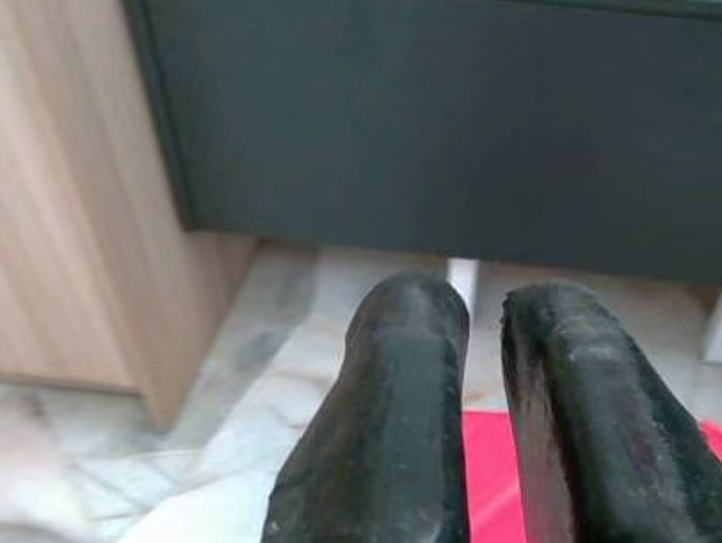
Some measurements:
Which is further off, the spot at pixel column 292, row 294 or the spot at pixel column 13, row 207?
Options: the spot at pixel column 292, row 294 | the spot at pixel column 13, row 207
the spot at pixel column 292, row 294
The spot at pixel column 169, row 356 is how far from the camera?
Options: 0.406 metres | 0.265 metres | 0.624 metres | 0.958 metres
0.958 metres
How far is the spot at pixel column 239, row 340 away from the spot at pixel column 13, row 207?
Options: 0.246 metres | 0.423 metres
0.423 metres
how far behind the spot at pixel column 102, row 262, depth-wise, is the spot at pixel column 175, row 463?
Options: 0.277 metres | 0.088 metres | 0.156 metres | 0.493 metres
0.156 metres
